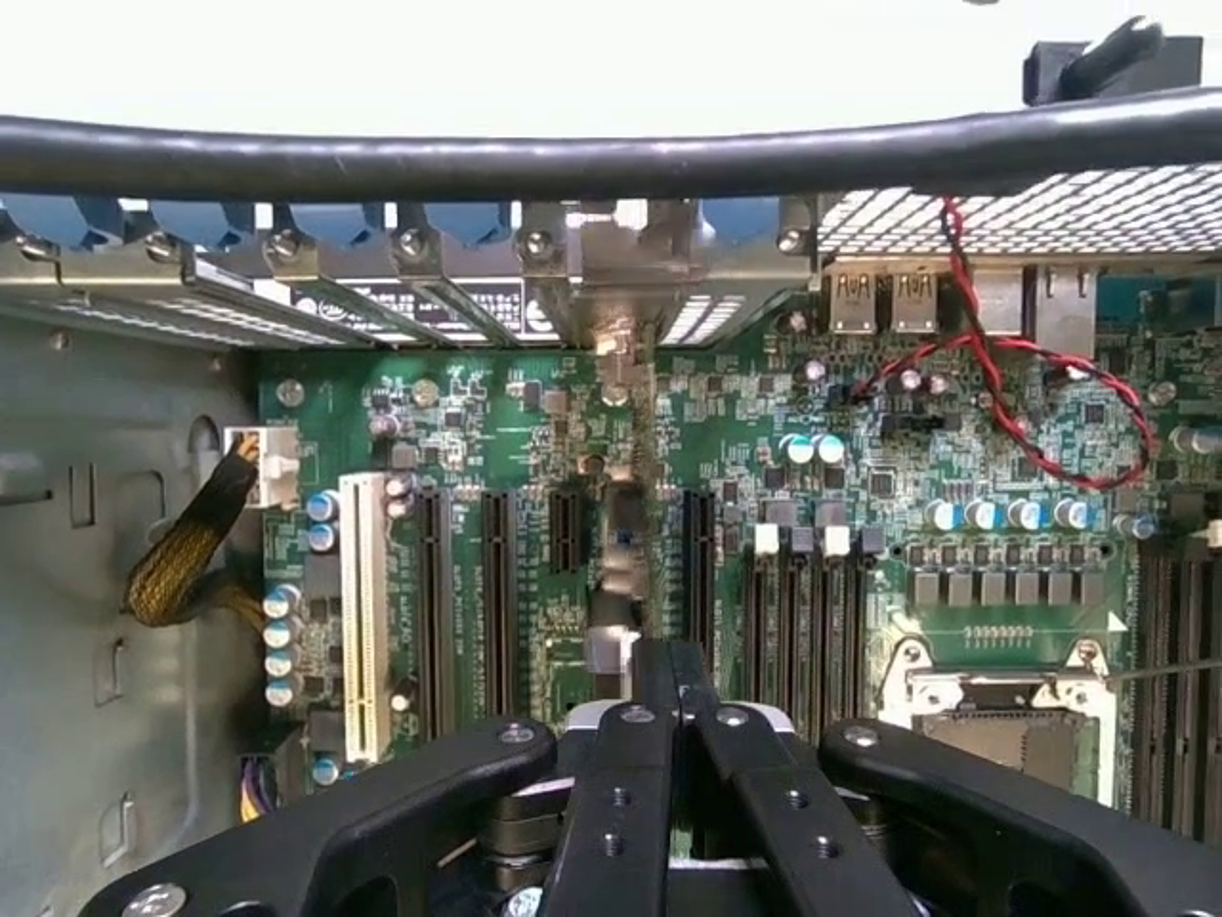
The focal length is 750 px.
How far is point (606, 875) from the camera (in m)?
0.073
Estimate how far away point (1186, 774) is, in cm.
23.6
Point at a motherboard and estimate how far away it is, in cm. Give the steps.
Location: (860, 554)
Opposite edges: (266, 549), (1205, 549)
Size in pixels = 1205 − 266 = 939 px
Real size ≈ 28.1 cm
Distance from the camera = focal length × real size / size in pixels = 750 × 28.1 / 939 = 22.4 cm
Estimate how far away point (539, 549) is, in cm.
23.4
